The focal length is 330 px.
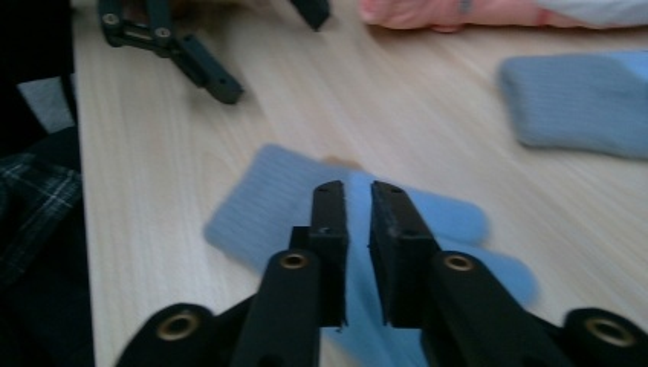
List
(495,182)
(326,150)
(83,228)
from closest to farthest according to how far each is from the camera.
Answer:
(495,182) < (326,150) < (83,228)

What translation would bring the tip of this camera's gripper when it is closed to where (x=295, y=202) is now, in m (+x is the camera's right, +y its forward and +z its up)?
(-0.020, 0.026, -0.001)

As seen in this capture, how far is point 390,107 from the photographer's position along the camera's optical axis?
0.182m

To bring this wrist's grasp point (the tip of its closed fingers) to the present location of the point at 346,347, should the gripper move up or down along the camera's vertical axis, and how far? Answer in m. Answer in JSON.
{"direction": "down", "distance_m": 0.049}

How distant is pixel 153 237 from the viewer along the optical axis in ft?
0.519

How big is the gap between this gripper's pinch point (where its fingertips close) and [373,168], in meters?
0.054

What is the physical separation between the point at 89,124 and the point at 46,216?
0.077 m

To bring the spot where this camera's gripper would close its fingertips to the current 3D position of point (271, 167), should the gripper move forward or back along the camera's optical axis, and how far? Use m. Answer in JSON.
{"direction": "forward", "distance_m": 0.037}

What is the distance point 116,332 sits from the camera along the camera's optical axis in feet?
0.448

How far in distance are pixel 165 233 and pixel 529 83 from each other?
196 mm

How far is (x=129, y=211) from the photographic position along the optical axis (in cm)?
16.9

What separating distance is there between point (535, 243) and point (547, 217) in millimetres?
14

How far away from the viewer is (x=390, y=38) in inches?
8.40

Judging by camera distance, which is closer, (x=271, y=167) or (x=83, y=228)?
(x=271, y=167)

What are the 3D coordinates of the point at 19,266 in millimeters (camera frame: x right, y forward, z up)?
(-199, 215, -55)

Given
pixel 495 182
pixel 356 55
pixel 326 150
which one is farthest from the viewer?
pixel 356 55

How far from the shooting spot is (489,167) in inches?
6.09

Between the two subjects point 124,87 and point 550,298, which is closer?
point 550,298

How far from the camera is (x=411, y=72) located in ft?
0.637

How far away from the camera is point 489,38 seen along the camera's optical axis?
0.658 ft

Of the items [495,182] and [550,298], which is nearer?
[550,298]

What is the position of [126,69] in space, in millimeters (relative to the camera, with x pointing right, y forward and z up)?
(-142, 237, 82)

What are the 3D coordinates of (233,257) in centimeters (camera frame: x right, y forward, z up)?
(-4.0, 14.7, -3.3)

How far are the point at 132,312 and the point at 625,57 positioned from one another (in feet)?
0.885

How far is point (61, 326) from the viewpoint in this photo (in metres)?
0.203

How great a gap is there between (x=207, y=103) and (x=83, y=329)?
0.159m

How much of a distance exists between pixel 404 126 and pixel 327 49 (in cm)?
8.1
